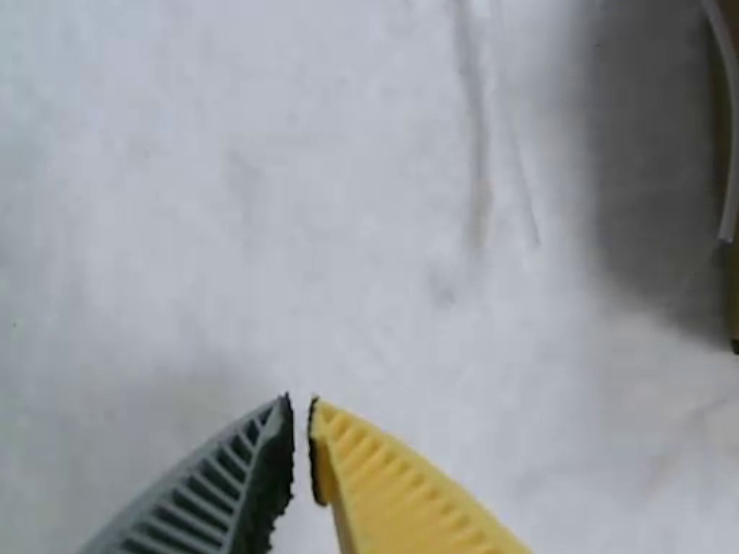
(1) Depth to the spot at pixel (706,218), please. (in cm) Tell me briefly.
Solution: From where the picture was taken, the spot at pixel (706,218) is about 16.7 cm away.
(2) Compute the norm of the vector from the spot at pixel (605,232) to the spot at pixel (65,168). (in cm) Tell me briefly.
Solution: From the spot at pixel (605,232) to the spot at pixel (65,168) it is 14.2 cm.
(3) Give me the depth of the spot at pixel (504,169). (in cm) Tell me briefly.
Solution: The spot at pixel (504,169) appears at a camera distance of 17.2 cm.
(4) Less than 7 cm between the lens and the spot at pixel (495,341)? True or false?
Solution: false
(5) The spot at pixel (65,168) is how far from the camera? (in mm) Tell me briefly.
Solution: The distance from the camera to the spot at pixel (65,168) is 173 mm.
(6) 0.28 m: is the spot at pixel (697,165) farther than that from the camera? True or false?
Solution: false
